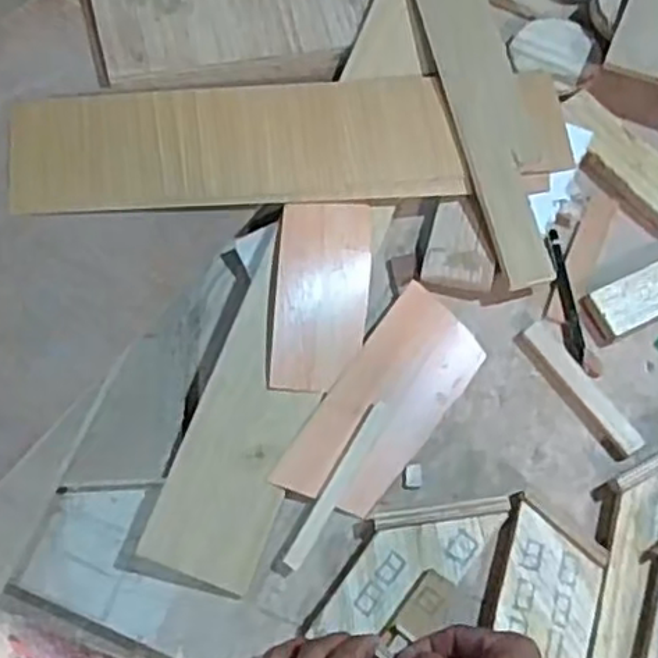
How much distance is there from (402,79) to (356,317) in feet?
0.720

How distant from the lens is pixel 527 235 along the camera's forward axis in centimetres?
66.8

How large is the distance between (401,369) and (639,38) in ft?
1.172

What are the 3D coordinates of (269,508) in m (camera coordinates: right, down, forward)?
(-0.044, 0.133, 0.621)

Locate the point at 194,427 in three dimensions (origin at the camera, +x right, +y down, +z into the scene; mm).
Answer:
(-101, 73, 622)

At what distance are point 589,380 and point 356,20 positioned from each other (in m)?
0.374

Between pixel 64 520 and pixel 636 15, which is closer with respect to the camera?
pixel 64 520

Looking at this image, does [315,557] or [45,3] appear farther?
[45,3]

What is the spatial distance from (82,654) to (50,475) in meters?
0.155

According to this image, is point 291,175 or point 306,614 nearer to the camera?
point 306,614

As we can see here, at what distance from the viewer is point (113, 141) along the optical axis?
662 millimetres

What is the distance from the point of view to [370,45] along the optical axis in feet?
2.395

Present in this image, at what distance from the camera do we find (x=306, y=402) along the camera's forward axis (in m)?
0.641

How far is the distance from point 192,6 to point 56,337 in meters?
0.316

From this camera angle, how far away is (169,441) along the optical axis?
2.081 feet

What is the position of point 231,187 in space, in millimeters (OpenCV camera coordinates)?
(-78, -114, 664)

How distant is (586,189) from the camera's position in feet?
2.327

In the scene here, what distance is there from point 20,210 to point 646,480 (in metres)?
0.507

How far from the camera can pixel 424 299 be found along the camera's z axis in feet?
2.211

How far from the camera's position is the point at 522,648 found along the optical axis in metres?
0.507

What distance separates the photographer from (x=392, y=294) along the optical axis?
0.682 metres
